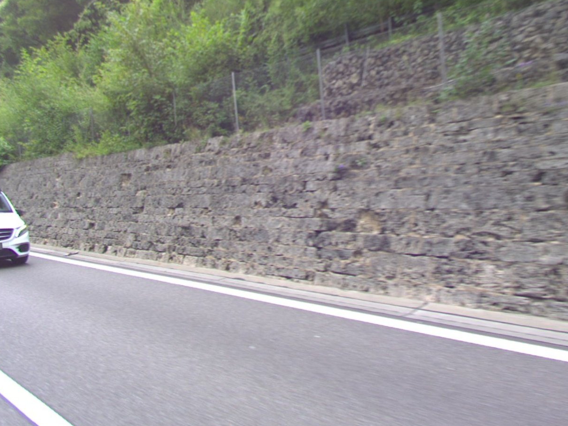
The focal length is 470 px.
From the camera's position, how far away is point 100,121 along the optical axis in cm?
1640

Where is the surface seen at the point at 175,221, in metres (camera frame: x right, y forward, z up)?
(-2.46, 11.01, -0.17)

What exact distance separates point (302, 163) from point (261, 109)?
3.07 meters

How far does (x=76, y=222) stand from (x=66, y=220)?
2.27 feet

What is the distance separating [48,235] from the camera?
1617 cm

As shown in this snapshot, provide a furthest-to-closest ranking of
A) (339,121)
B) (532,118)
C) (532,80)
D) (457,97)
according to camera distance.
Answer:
(339,121)
(457,97)
(532,80)
(532,118)

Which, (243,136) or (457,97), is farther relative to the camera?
(243,136)

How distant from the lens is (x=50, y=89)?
1966 centimetres

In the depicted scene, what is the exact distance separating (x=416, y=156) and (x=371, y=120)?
1.14 m

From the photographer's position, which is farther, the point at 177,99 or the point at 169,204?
the point at 177,99

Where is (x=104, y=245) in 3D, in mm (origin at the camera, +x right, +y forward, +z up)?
(-4860, 13250, -848)

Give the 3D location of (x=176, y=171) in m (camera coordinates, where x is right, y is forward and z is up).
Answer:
(-2.57, 11.49, 0.99)

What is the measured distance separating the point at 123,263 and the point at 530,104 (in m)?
9.29

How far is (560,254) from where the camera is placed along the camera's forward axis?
5174 mm

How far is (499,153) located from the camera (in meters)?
5.89

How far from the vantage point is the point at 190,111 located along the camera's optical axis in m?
12.8

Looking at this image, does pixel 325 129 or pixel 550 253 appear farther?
pixel 325 129

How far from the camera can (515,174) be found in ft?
18.8

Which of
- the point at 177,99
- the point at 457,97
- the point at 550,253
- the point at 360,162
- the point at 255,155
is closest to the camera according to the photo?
the point at 550,253

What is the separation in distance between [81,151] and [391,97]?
11.9 metres

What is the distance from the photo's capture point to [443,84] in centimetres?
739

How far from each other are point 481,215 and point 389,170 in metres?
1.63

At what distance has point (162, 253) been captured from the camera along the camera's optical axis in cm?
1106
